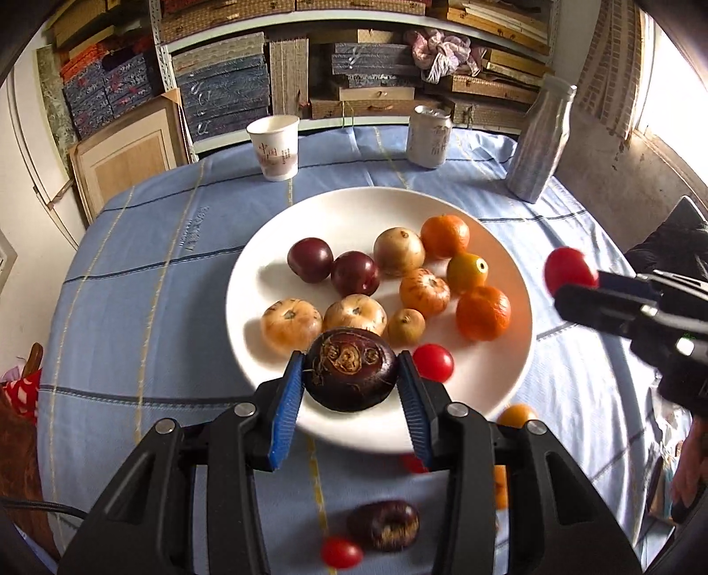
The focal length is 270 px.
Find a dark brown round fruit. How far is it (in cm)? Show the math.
Location: (350, 370)
Edges: (304, 362), (395, 378)
Size in pixels = √((395 - 304)² + (378 - 362)²) = 92 px
Actual size ≈ 3.9 cm
Depth = focal length × actual size / size in pixels = 270 × 3.9 / 92 = 11.4 cm
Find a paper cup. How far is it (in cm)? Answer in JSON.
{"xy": [274, 134], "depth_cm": 29.4}
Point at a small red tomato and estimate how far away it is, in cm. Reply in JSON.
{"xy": [566, 264], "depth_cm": 9.8}
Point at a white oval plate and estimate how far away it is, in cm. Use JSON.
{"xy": [348, 218], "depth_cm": 28.0}
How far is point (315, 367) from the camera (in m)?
0.108
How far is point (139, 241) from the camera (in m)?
0.293
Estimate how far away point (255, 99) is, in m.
0.900
